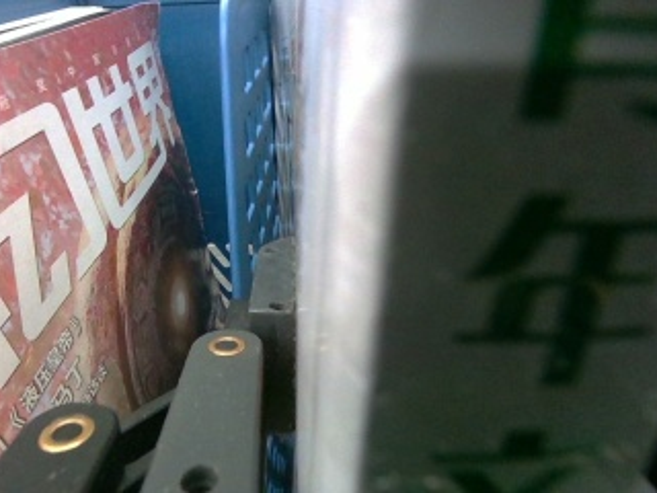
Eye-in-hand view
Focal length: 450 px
The red magazine seen at column 15, row 235 appears at a camera distance of 8 cm.
Relative to the camera, the spot at pixel column 105, row 249 is deeper than the spot at pixel column 109, row 450 by 7 cm.
The scene depth at the spot at pixel column 76, row 391 is 10 cm.
Out of the spot at pixel column 27, row 370 and the blue divider seen at column 245, row 134, closest to the camera is the spot at pixel column 27, row 370.
The spot at pixel column 27, row 370 and the red magazine seen at column 15, row 235 are 3 cm apart.
The distance from the camera to the spot at pixel column 66, row 159 is 10 cm.
Seen from the camera, the spot at pixel column 148, row 321 lies at a depth of 14 cm.
Measured in 3D, the distance from the blue divider seen at column 245, row 134 to the spot at pixel column 169, row 74 is 10 cm.
